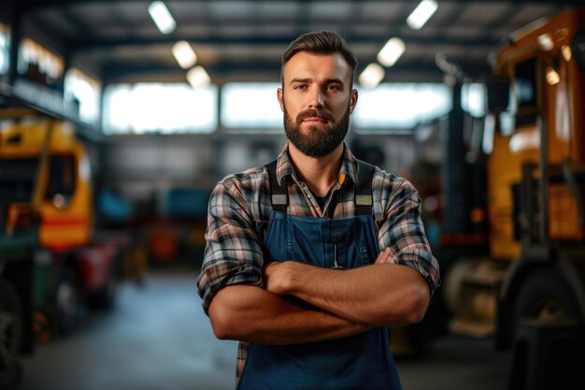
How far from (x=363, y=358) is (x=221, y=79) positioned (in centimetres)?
1867

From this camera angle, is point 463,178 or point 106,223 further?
point 106,223

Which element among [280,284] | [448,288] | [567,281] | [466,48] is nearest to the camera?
[280,284]

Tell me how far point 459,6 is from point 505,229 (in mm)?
9861

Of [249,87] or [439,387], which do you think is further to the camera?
[249,87]

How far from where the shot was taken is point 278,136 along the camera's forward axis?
1967cm

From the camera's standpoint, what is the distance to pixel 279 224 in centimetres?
166

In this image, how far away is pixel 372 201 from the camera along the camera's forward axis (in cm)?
172

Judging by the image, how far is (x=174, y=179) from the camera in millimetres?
20109

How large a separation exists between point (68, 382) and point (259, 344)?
3.95 metres

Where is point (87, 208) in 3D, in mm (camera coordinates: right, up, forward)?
(-2989, -191, 8281)

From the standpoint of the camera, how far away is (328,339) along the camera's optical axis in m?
1.60

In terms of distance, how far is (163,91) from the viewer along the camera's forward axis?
1980 centimetres

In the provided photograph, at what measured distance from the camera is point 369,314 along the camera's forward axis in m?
1.52

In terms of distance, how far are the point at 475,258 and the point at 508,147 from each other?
1441 mm

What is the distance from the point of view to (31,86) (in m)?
11.3

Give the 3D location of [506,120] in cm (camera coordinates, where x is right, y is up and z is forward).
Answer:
(214, 75, 568)

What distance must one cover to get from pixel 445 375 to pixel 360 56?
46.4 feet

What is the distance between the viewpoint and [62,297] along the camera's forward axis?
23.0 ft

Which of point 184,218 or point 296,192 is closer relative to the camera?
point 296,192

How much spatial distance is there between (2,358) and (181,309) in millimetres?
4929

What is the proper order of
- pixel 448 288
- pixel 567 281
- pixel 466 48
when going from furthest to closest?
pixel 466 48 > pixel 448 288 > pixel 567 281

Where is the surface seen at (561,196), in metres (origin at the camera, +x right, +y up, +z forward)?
(2.20, -0.02, 4.66)
